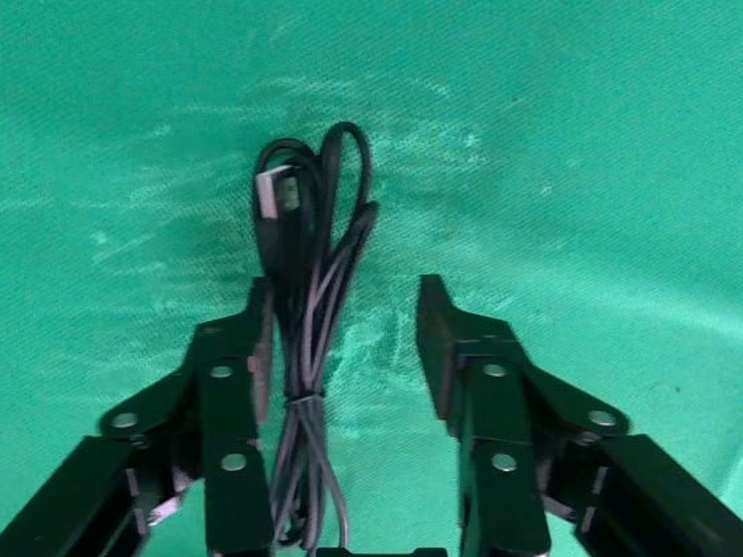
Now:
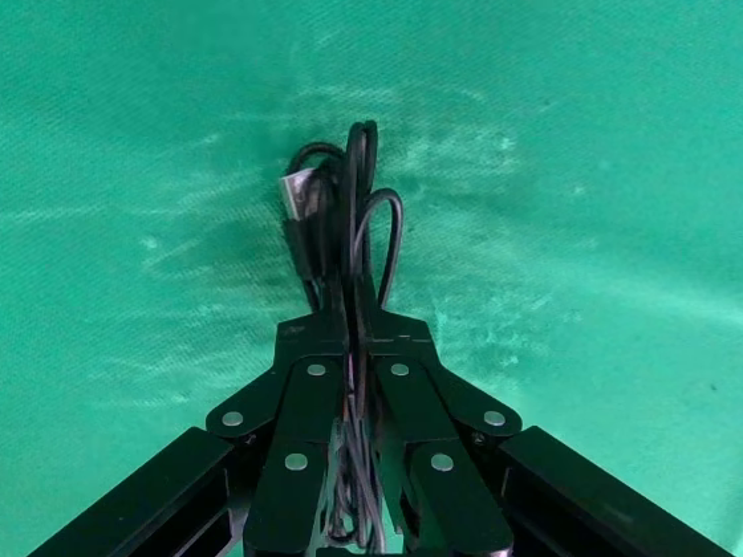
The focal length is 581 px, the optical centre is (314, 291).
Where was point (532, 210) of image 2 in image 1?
[497, 209]
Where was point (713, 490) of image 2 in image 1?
hidden
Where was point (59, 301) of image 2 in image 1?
[6, 296]
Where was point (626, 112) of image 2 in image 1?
[596, 109]
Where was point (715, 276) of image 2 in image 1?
[683, 278]
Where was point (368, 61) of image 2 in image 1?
[327, 52]
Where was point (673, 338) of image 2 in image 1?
[638, 340]
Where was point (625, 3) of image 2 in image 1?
out of view
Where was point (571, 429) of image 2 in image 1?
hidden
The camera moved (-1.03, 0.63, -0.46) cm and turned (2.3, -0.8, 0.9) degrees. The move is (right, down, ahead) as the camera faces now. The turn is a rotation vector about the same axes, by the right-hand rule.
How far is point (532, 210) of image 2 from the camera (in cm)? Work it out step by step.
Same point in image 1: (497, 209)
Lens distortion: small
Corrected for the turn = (497, 209) rotated by (-2.3, 0.8, -0.9) degrees = (504, 229)
Parallax in x = 504 − 532 = -28 px
Pixels from centre = 504 − 314 = 190 px
Depth = (focal length × move right − pixels from centre × move ahead) / parallax = (581 × (-1.03) − 190 × (-0.46)) / (-28) = (-598.43 − (-87.4)) / (-28) = -511.03 / (-28) = 18.3 cm
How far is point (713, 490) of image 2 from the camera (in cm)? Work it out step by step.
Same point in image 1: hidden, so can't triangulate
Depth by eye ≈ 21.8 cm
